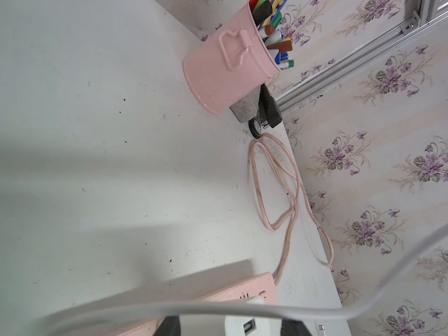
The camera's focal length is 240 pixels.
width of the pink pen cup at (231, 65) (cm)	11.2
